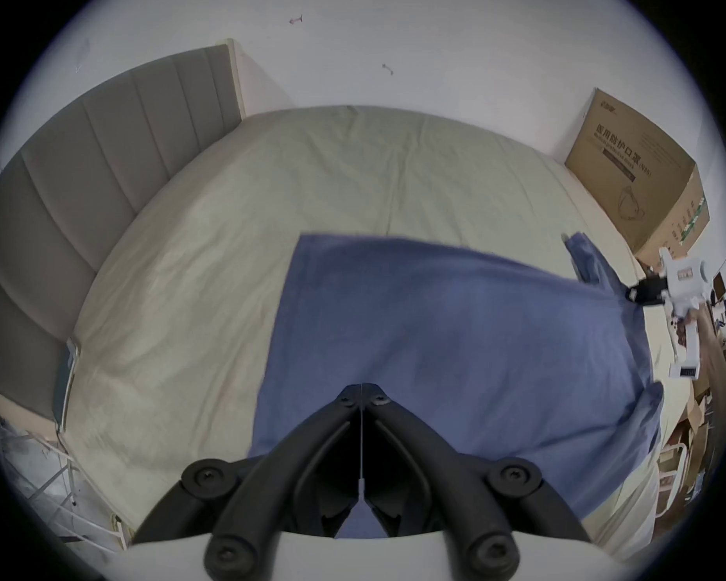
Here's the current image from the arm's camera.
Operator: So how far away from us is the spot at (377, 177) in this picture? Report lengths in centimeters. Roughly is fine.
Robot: 34 centimeters
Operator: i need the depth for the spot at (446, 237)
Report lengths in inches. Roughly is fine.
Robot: 11 inches
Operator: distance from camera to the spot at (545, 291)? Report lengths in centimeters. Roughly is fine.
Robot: 24 centimeters
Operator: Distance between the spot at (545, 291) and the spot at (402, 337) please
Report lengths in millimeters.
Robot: 225 millimeters
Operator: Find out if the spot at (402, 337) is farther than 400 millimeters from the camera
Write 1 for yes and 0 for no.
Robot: 0
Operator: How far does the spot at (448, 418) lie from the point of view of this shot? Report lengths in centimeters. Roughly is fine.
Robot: 16 centimeters
